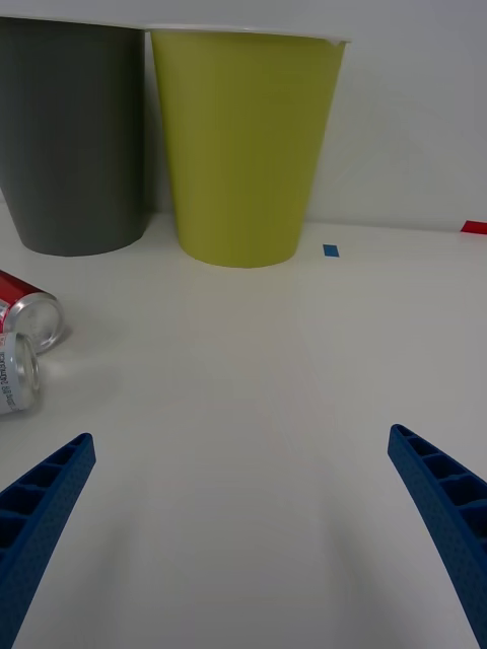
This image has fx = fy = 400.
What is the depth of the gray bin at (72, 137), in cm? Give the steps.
Physical size ≈ 22.8 cm
Edges: (77, 23), (77, 256)
Size in pixels = 256 − 23 = 233 px
Depth = focal length × physical size ÷ size in pixels = 400 × 22.8 ÷ 233 = 39.1 cm
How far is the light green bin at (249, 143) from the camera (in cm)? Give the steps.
Physical size ≈ 22.5 cm
Edges: (245, 267), (248, 34)
Size in pixels = √((248 − 245)² + (267 − 34)²) = 233 px
Depth = focal length × physical size ÷ size in pixels = 400 × 22.5 ÷ 233 = 38.6 cm
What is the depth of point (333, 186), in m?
0.58
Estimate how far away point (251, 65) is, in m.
0.34
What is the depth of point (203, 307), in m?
0.40
